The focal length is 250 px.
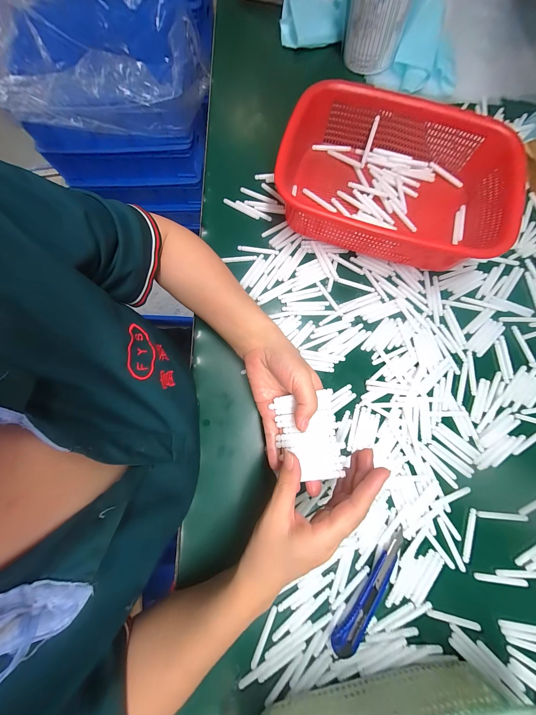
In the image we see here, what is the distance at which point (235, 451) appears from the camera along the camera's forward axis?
315 millimetres

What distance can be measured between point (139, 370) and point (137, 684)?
266mm

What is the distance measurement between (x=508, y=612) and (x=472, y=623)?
44 mm

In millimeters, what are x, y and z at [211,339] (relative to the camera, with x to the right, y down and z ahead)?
(-80, -28, 347)

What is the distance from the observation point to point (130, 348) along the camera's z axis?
20.4 centimetres

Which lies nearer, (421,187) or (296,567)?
(296,567)

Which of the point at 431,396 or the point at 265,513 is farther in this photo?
the point at 431,396

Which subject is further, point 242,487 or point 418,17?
point 418,17

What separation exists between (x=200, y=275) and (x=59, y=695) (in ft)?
1.065

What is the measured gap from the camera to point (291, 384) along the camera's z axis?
0.801ft

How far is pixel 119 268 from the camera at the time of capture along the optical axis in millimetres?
232

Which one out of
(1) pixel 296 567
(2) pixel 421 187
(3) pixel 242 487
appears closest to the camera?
(1) pixel 296 567

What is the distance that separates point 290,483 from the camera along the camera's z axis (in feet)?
0.728

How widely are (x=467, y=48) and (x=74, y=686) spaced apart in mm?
893

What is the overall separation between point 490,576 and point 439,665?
107mm

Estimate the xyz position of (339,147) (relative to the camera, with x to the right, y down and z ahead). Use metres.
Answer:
(0.109, -0.324, 0.370)

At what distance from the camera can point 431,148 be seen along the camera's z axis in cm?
34.8

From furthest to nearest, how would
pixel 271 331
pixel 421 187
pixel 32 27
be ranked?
pixel 32 27, pixel 421 187, pixel 271 331

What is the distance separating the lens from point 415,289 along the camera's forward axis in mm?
351

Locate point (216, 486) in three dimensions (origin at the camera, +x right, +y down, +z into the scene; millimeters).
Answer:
(-63, 155, 310)

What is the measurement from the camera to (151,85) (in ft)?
1.649

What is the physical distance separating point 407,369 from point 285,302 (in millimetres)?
184

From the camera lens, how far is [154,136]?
1.917ft
